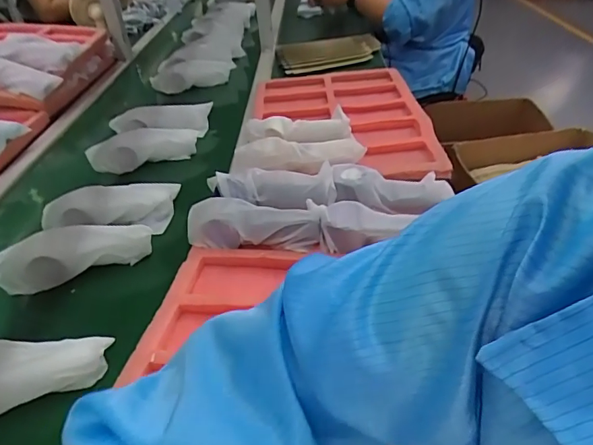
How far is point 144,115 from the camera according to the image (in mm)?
898

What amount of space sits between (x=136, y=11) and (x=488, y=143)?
1.195 meters

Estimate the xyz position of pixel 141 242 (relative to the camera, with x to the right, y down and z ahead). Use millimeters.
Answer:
(-210, 27, 630)

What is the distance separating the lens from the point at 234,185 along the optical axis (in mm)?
626

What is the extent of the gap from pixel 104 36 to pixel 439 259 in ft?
4.079

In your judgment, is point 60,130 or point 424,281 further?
point 60,130

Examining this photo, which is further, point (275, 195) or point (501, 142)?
point (501, 142)

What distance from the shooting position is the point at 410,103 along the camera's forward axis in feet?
3.055

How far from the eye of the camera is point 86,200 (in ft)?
2.202

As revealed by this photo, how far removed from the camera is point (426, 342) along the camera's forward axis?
25.0 cm

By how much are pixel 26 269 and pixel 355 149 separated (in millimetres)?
496

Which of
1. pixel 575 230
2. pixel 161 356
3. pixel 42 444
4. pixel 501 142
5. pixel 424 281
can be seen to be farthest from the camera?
pixel 501 142

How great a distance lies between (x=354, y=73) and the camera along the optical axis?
3.577ft

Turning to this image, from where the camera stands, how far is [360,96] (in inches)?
40.45

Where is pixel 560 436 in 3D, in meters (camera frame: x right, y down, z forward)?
(0.109, 0.088, 0.190)

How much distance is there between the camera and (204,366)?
31.4cm

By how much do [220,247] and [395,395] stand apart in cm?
37.5

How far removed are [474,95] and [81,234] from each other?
1484 millimetres

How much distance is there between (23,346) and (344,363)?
368mm

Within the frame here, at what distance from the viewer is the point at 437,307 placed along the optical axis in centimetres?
24.2

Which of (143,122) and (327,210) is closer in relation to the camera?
(327,210)

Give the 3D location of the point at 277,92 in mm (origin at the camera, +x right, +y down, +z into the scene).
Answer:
(-43, -292, 1039)

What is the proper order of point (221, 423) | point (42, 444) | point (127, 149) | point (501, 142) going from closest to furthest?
point (221, 423)
point (42, 444)
point (127, 149)
point (501, 142)
